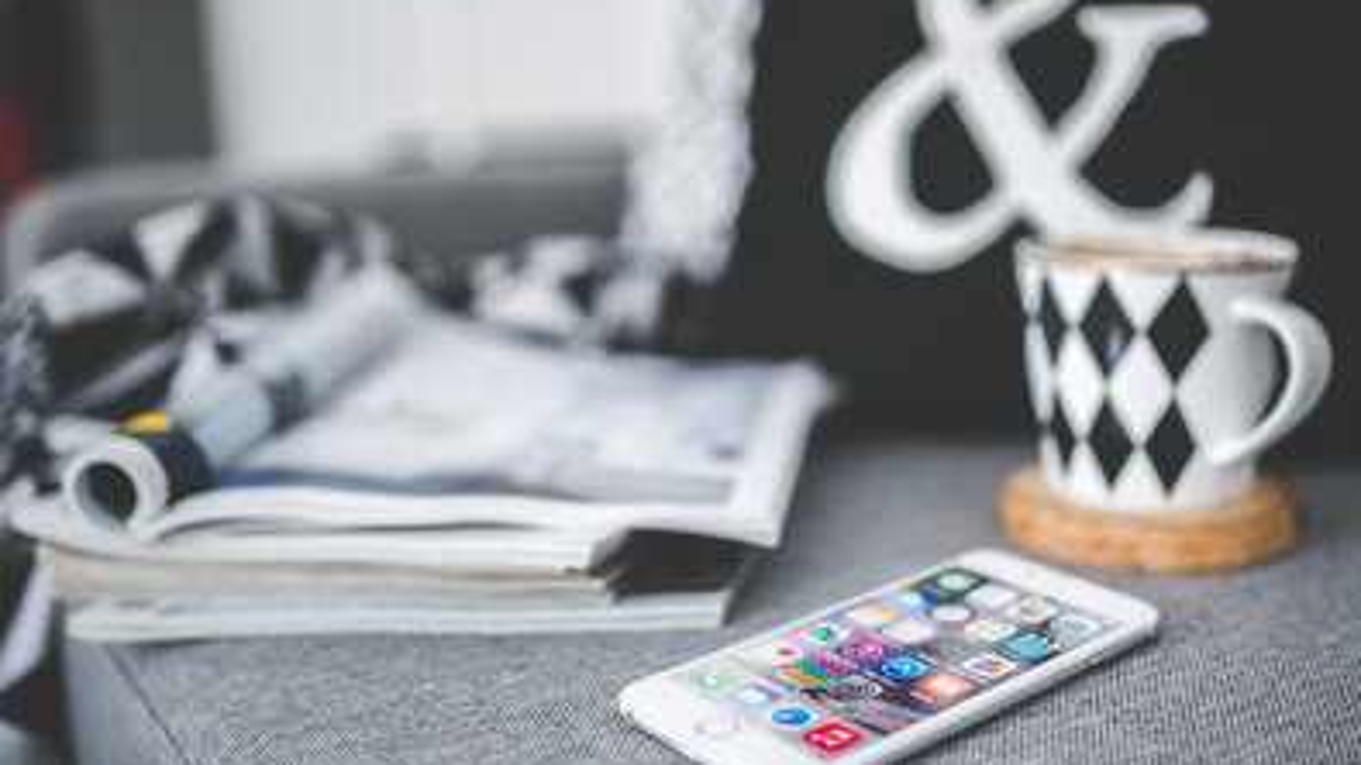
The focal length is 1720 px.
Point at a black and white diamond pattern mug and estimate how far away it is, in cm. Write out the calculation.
Pixel: (1166, 363)
Opposite edges: (1035, 411), (1311, 315)
Span in the image = √((1311 - 1035)² + (411 - 315)²) = 292 px
Physical span ≈ 9.2 cm
Depth = focal length × physical span / span in the image = 1720 × 9.2 / 292 = 54.2 cm
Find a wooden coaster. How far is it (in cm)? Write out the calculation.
Pixel: (1149, 535)
Opposite edges: (1004, 522), (1297, 535)
Span in the image = √((1297 - 1004)² + (535 - 522)²) = 293 px
Physical span ≈ 9.3 cm
Depth = focal length × physical span / span in the image = 1720 × 9.3 / 293 = 54.6 cm
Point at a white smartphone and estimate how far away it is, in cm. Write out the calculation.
Pixel: (883, 673)
Opposite edges: (656, 735), (1145, 604)
Span in the image = √((1145 - 656)² + (735 - 604)²) = 506 px
Physical span ≈ 13.7 cm
Depth = focal length × physical span / span in the image = 1720 × 13.7 / 506 = 46.6 cm
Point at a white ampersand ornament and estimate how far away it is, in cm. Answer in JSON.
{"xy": [1004, 94], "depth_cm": 63.8}
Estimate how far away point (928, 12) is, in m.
0.645
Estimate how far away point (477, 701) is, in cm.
47.3
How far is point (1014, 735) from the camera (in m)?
0.447
